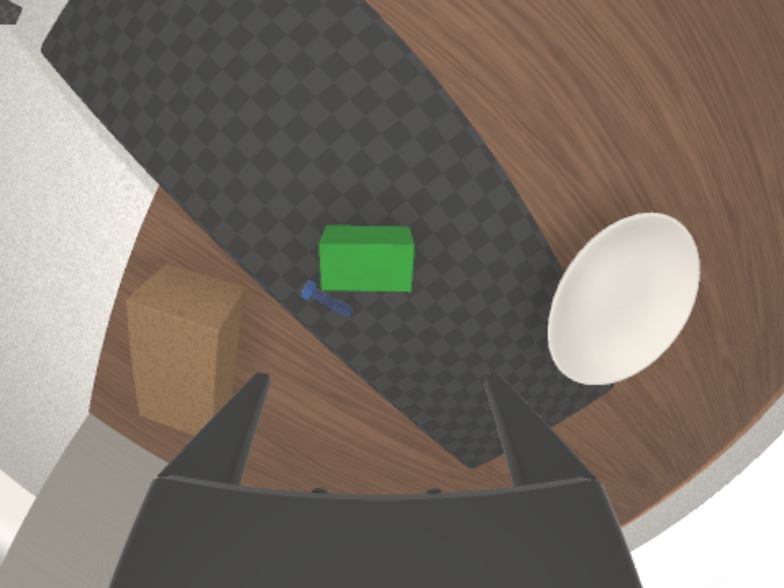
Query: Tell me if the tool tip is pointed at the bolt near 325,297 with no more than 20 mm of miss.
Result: No.
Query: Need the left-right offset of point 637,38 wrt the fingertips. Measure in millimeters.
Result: Right 217 mm.
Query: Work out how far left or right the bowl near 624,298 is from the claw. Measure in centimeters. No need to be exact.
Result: Right 25 cm.
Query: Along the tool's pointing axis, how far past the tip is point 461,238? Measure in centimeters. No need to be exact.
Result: 15 cm.
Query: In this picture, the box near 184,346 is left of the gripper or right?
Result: Left.
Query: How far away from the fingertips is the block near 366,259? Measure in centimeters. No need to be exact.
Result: 10 cm.
